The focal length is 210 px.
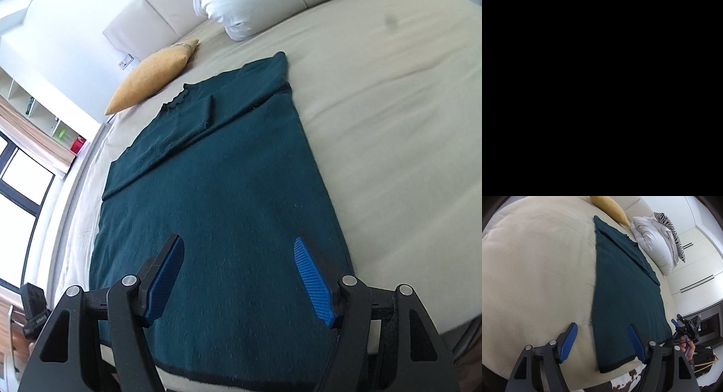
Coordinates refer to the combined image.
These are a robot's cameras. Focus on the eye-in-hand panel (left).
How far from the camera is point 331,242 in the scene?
0.528 ft

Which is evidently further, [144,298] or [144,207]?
[144,207]

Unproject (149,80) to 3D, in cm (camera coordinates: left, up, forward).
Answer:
(34.5, 43.0, 63.4)

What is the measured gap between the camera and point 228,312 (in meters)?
0.177

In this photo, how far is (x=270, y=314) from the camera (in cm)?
15.5

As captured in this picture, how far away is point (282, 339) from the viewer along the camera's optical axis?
138mm

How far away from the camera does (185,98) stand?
467 millimetres

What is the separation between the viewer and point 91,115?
162.5 cm

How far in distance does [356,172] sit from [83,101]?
2410mm

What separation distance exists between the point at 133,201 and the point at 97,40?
7.190 feet

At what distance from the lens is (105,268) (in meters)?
0.339

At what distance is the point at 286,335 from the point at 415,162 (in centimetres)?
19.4

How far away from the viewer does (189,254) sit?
0.782 ft

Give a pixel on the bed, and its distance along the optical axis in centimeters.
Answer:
(396, 137), 16.4 centimeters

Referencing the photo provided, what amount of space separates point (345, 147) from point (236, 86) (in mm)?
269

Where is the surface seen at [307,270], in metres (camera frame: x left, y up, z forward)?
(-0.032, -0.036, 0.092)

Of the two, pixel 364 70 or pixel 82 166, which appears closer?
pixel 364 70

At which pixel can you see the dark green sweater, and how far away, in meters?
(217, 185), 0.266 meters

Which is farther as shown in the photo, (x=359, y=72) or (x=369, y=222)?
(x=359, y=72)
